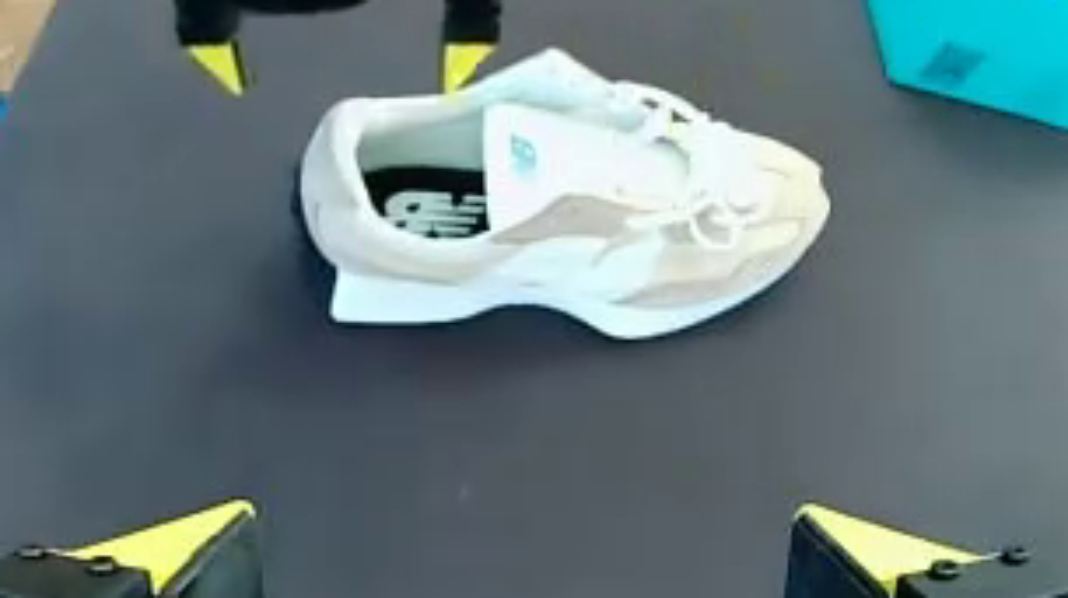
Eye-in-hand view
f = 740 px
Input: Compared to 20 centimeters, is the shoe located at <572, 194> wider? Write 1 for yes and 0 for no.
Output: 0
